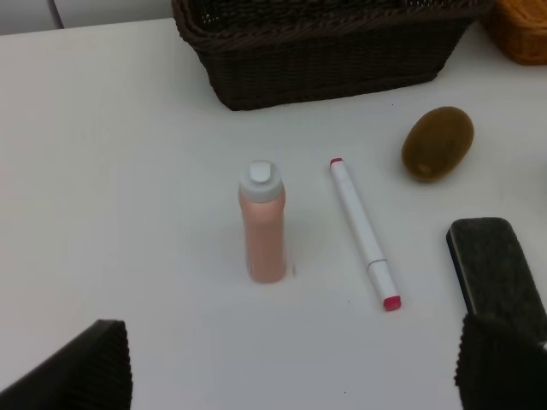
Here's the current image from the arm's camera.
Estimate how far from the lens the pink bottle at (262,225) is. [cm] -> About 36.7 centimetres.
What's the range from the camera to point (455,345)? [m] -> About 0.401 metres.
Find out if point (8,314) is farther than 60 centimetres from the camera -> No.
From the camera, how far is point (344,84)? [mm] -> About 550 millimetres.
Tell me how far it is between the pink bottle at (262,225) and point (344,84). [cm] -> About 24.5 centimetres.
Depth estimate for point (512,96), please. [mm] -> About 568 millimetres.
